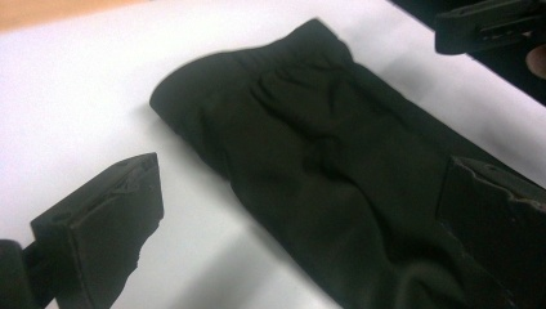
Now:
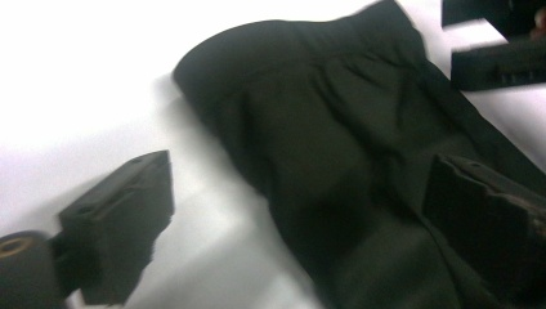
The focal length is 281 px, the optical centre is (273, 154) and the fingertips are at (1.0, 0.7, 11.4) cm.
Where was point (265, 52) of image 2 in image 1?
[215, 73]
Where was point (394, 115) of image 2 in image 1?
[327, 107]
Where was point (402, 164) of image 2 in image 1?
[337, 143]
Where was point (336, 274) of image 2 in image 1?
[289, 231]
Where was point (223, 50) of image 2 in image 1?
[183, 79]
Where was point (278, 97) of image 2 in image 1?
[229, 105]
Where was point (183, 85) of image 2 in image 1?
[157, 107]
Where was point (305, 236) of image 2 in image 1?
[263, 205]
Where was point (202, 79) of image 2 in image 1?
[170, 101]
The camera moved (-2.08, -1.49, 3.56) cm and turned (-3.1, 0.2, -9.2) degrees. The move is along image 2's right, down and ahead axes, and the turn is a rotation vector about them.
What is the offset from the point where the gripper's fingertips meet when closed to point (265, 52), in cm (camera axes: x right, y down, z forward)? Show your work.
Same point in image 1: (215, 73)
Lens distortion: small
Without the rotation = (215, 73) rotated by (3.1, -0.2, 9.2) degrees = (228, 48)
Disparity in x = 228 - 265 = -37 px
Pixels from centre = 228 - 273 = -45 px
Depth = (focal length * move right - pixels from centre * move ahead) / disparity = (281 * (-2.08) - (-45) * 3.56) / (-37) = (-584.48 - (-160.2)) / (-37) = -424.28 / (-37) = 11.5 cm
Right of the camera = (x - centre x) * depth / focal length = (265 - 273) * 11.5 / 281 = -0.3 cm
Down from the camera = (y - centre y) * depth / focal length = (52 - 154) * 11.5 / 281 = -4.2 cm
Offset = (right, down, depth) - fingertips = (-0.3, -4.2, 11.5) - (1.0, 0.7, 11.4) = (-1.3, -4.9, 0.1) cm
Would closing now pinch that exact spot? no
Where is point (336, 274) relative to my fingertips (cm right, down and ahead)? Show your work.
Same point in image 1: (289, 231)
Lens distortion: small
Without the rotation = (289, 231) rotated by (3.1, -0.2, 9.2) degrees = (277, 216)
Disparity in x = 277 - 336 = -59 px
Pixels from centre = 277 - 273 = 4 px
Depth = (focal length * move right - pixels from centre * move ahead) / disparity = (281 * (-2.08) - 4 * 3.56) / (-59) = (-584.48 - 14.24) / (-59) = -598.72 / (-59) = 10.1 cm
Right of the camera = (x - centre x) * depth / focal length = (336 - 273) * 10.1 / 281 = 2.3 cm
Down from the camera = (y - centre y) * depth / focal length = (274 - 154) * 10.1 / 281 = 4.3 cm
Offset = (right, down, depth) - fingertips = (2.3, 4.3, 10.1) - (1.0, 0.7, 11.4) = (1.3, 3.6, -1.3) cm
Would closing now pinch that exact spot? no
